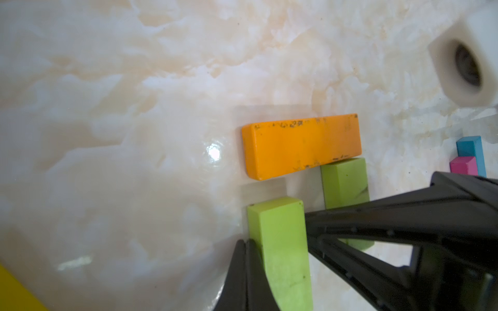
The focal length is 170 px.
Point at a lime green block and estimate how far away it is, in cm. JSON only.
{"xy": [275, 217], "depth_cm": 8.7}
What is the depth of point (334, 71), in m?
0.136
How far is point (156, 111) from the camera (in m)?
0.082
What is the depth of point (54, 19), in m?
0.068
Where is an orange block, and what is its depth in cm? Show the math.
Pixel: (289, 146)
Opposite edges: (299, 119), (305, 168)
Span in pixels = sqrt((305 - 299)**2 + (168 - 119)**2) = 49 px
Actual span ~ 2.7 cm
Depth = focal length * actual span / span in pixels = 170 * 2.7 / 49 = 9.4 cm
